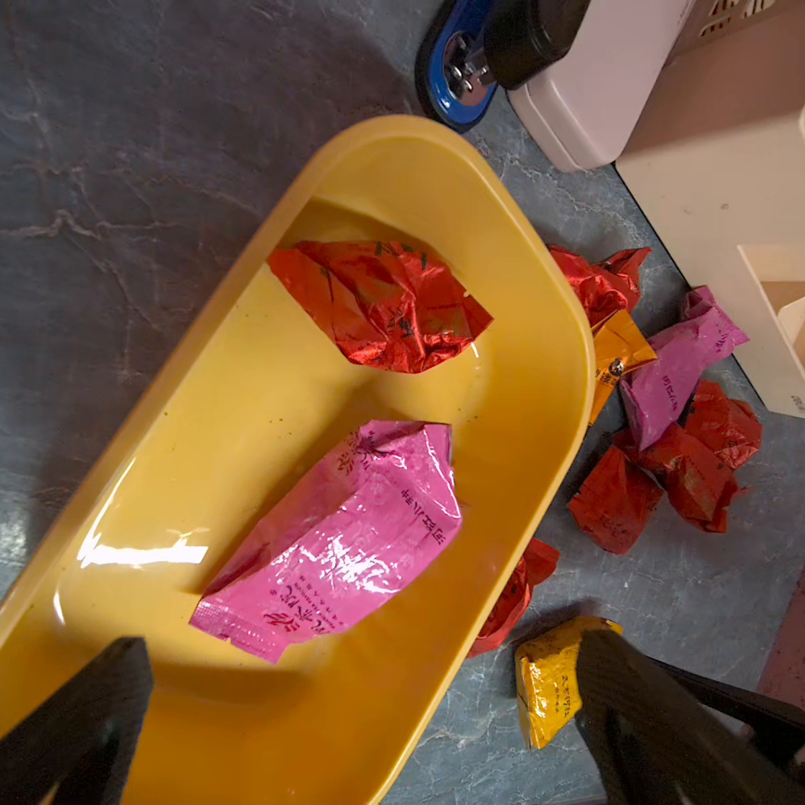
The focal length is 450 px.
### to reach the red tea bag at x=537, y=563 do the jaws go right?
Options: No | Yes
Yes

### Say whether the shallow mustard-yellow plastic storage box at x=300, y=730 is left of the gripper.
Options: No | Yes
Yes

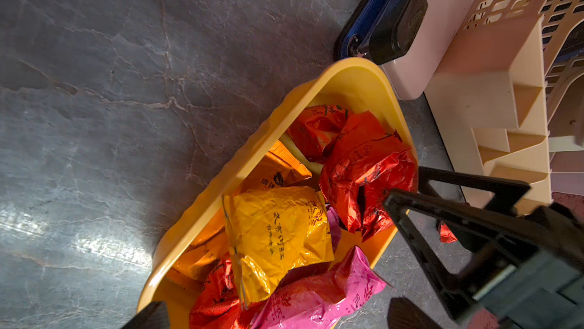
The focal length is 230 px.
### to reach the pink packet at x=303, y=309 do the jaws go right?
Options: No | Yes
Yes

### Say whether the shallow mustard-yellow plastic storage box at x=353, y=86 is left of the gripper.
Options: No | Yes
No

